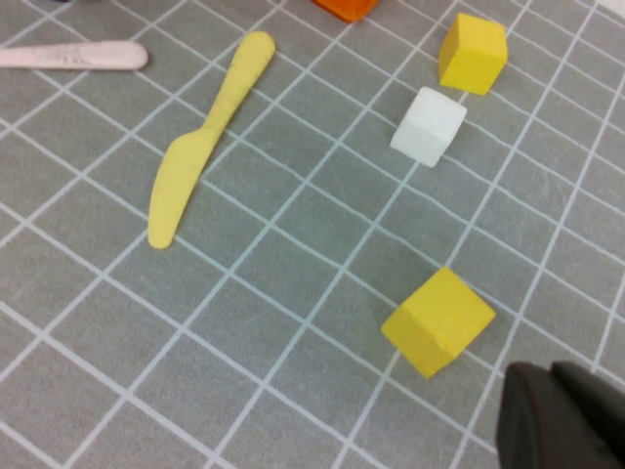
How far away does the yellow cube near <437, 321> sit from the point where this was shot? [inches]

About 11.0 in from the camera.

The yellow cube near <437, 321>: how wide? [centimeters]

The yellow cube near <437, 321>: about 4.7 cm.

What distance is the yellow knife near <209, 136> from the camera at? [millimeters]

Looks like 345 mm.

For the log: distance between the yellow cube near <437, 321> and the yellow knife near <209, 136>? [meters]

approx 0.169 m

